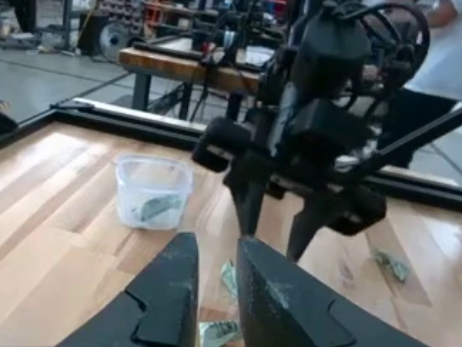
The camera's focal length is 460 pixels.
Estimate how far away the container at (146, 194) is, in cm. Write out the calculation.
True span ≈ 7.7 cm
Edge pixels: (117, 192), (190, 192)
Span in the image = 190 - 117 = 73 px
Depth = focal length · true span / span in the image = 460 · 7.7 / 73 = 48.5 cm
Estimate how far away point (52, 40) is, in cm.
518.5
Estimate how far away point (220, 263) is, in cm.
46.5
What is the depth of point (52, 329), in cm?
34.1
